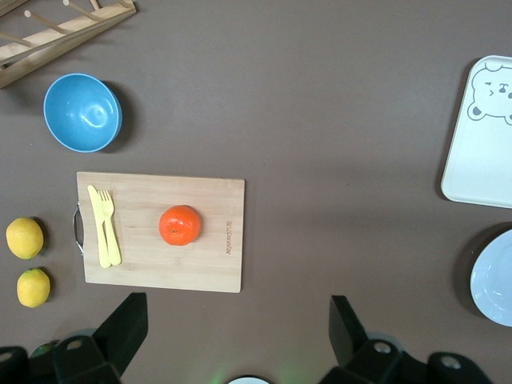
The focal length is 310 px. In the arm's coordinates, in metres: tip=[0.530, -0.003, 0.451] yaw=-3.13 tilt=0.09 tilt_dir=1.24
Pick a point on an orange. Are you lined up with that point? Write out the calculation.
Orange: pixel (180, 222)
Where the gripper would land: (260, 187)
Gap right in the picture ≈ -0.143 m
Gap up in the picture ≈ -0.050 m
Picture right, in the arm's axes = (cos(yaw), sin(yaw)) = (cos(-3.13), sin(-3.13)) = (-1.000, -0.012)
Picture up, in the arm's axes = (-sin(yaw), cos(yaw)) = (0.012, -1.000)
Move = gap right × picture right + gap up × picture up = -0.143 × (-1.000, -0.012) + (-0.050) × (0.012, -1.000) = (0.142, 0.052) m
New position = tip + move = (0.530, -0.003) + (0.142, 0.052) = (0.672, 0.049) m
Distance to move = √(0.142² + 0.052²) = 0.151 m
Lined up (within 0.02 m)? 0.151 ≥ 0.02, so no
